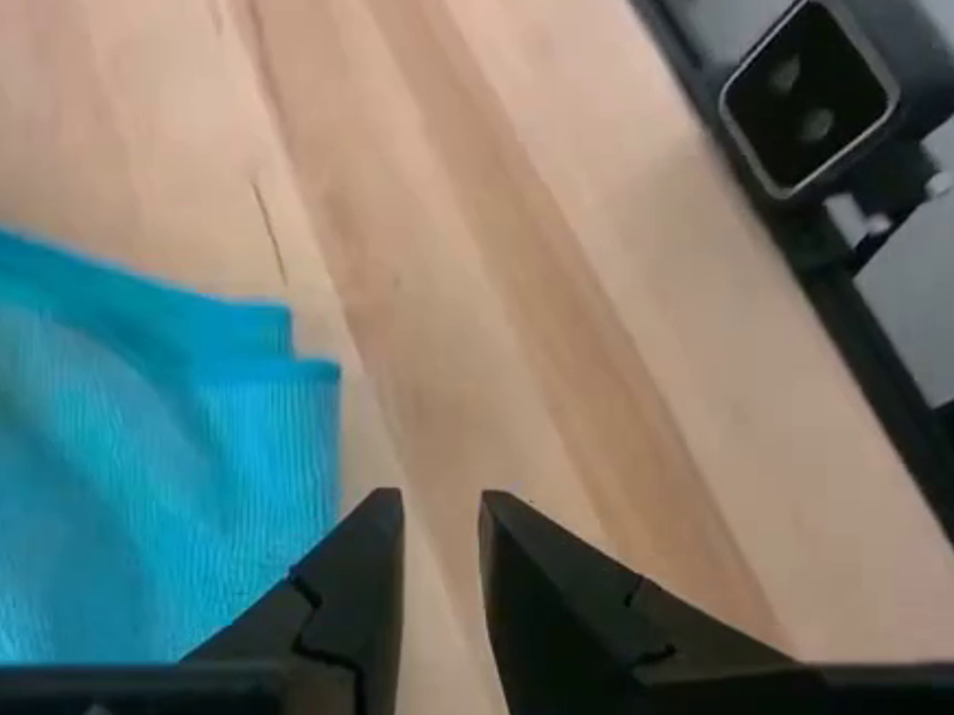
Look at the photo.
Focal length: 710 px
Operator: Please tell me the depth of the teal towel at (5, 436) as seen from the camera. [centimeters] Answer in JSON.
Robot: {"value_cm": 14.7}
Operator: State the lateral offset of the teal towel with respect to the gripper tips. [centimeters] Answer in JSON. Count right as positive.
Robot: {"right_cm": -8.8}
